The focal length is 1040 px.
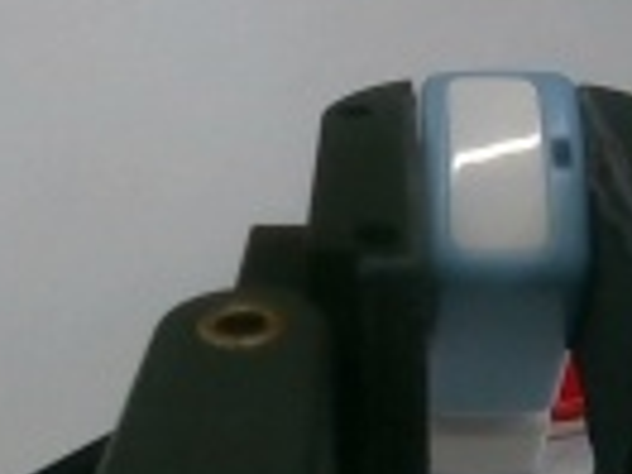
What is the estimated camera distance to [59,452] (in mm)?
237

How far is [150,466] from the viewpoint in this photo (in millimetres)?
66

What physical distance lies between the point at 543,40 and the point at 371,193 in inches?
9.96

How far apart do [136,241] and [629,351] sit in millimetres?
202

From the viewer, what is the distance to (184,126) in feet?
0.997

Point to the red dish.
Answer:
(572,395)

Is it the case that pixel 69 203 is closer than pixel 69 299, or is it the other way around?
pixel 69 299

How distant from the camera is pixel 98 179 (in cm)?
29.0

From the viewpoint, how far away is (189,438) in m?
0.068

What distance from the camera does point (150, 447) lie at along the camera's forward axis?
0.221 ft

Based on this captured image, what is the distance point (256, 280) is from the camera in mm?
95

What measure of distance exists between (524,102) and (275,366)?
4.8 centimetres

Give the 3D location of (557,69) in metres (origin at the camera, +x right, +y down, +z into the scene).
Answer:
(0.077, -0.053, 0.323)

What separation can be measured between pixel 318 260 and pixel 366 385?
0.011 m

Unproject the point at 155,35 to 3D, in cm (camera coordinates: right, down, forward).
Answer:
(-4.9, -6.2, 33.0)

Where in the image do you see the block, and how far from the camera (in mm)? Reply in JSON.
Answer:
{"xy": [505, 189], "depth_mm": 103}

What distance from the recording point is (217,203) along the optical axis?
0.934 feet

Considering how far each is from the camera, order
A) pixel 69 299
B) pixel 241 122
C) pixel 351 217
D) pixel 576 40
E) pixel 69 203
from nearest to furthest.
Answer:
pixel 351 217
pixel 69 299
pixel 69 203
pixel 241 122
pixel 576 40

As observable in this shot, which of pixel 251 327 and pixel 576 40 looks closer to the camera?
pixel 251 327
